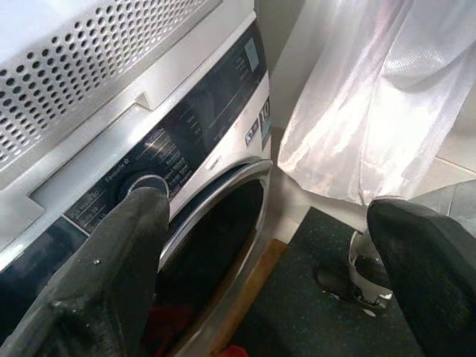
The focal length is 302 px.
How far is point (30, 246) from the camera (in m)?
0.230
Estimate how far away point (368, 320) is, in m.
0.803
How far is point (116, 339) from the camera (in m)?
0.062
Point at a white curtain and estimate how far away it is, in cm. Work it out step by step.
Pixel: (372, 97)
Endpoints: (318, 59), (451, 125)
Size in the image = √((451 − 318)² + (125 − 59)²) = 148 px
True size ≈ 20.1 cm
Distance from the camera = focal length × true size ÷ size in the image = 302 × 20.1 ÷ 148 = 41.0 cm
